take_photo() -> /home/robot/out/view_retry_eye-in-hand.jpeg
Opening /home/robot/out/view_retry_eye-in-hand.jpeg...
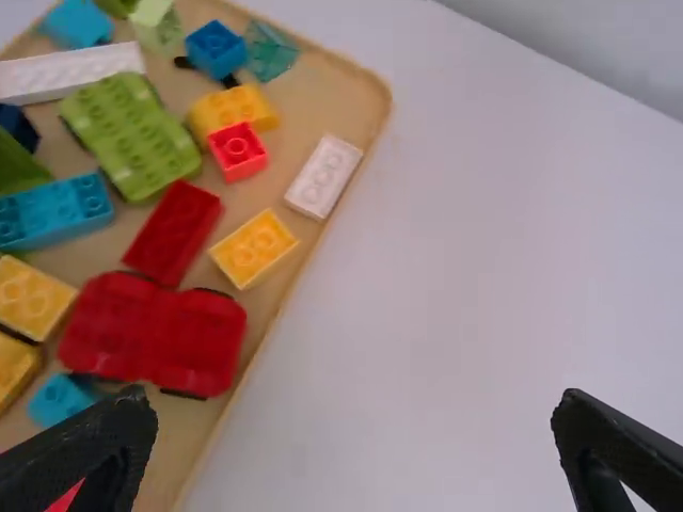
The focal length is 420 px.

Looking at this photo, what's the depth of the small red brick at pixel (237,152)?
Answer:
It's about 0.294 m away.
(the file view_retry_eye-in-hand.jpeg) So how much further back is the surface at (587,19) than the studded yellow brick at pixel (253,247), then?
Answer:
Close to 0.118 m.
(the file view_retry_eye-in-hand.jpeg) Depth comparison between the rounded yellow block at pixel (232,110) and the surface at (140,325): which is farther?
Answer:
It's the rounded yellow block at pixel (232,110).
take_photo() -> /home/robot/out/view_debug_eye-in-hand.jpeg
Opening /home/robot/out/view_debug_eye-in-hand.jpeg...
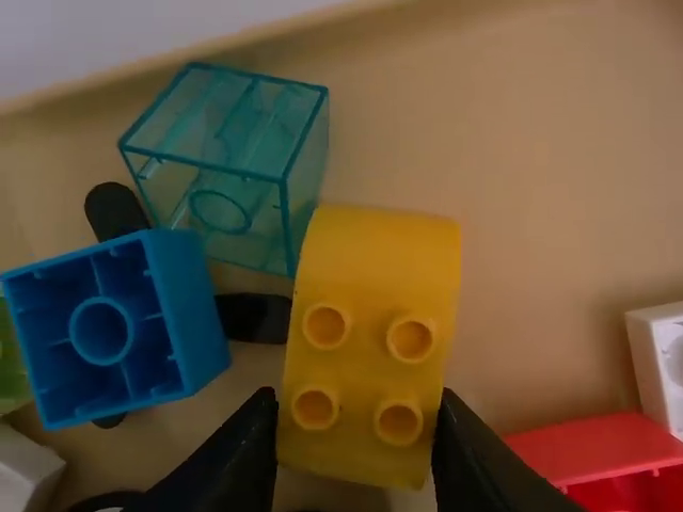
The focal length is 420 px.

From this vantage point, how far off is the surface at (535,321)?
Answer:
The camera is 0.097 m from the surface at (535,321).
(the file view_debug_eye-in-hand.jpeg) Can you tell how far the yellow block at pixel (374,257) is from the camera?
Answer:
The yellow block at pixel (374,257) sits about 0.082 m away.
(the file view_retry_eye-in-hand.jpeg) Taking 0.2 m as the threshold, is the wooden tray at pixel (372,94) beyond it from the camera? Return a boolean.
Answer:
True
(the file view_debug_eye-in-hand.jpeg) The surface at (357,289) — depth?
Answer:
It's 0.081 m away.
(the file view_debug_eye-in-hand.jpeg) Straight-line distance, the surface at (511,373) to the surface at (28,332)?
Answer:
roughly 0.103 m
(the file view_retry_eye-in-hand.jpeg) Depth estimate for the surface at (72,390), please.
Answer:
The depth is 0.216 m.
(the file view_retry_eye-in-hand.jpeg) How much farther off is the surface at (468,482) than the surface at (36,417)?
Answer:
The surface at (468,482) is 0.050 m farther back.
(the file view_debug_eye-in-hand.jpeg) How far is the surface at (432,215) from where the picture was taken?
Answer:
Approximately 0.096 m.
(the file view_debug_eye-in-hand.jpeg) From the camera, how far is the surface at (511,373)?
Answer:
It's roughly 0.098 m from the lens.
